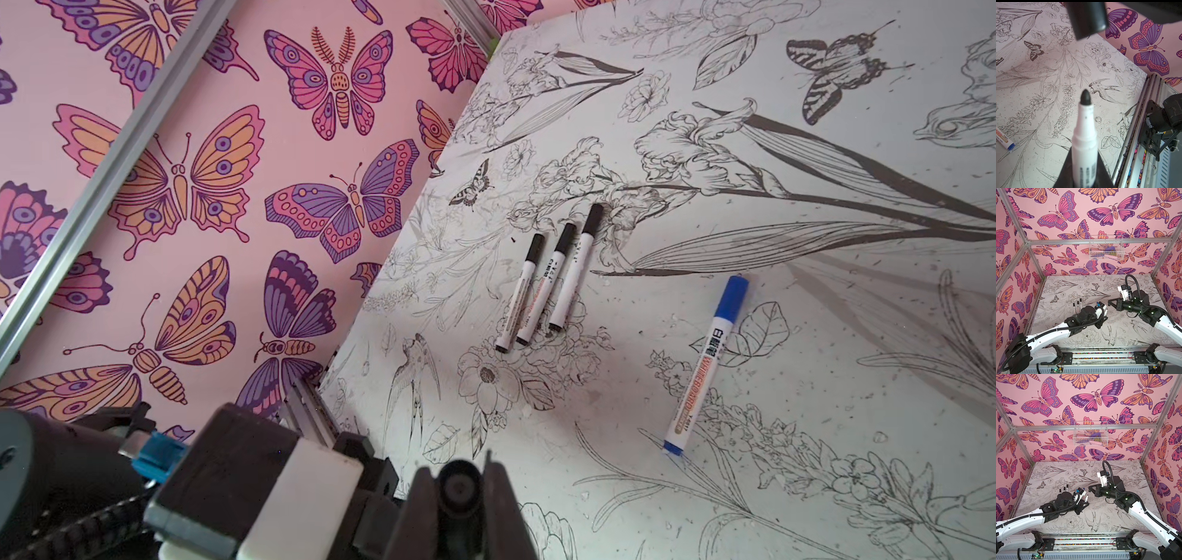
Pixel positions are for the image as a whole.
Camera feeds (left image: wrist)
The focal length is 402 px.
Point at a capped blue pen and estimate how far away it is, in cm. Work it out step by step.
Position in the image: (705, 364)
Endpoints: (670, 452), (741, 276)
Span in pixels = sqrt((741 - 670)^2 + (452 - 276)^2) = 190 px
Physical span: about 13.6 cm
Depth = focal length * physical span / span in pixels = 402 * 13.6 / 190 = 28.8 cm
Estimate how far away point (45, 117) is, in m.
0.494
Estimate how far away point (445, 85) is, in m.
0.788
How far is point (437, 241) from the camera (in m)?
0.627
